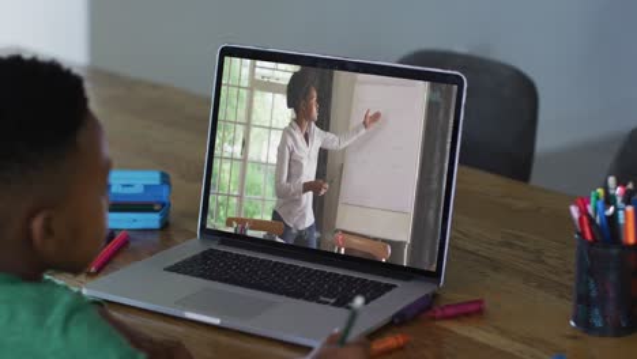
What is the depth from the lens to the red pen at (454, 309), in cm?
171.6
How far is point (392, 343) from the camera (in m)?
1.61
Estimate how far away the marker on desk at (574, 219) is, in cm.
165.7
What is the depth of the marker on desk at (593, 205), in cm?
165.1
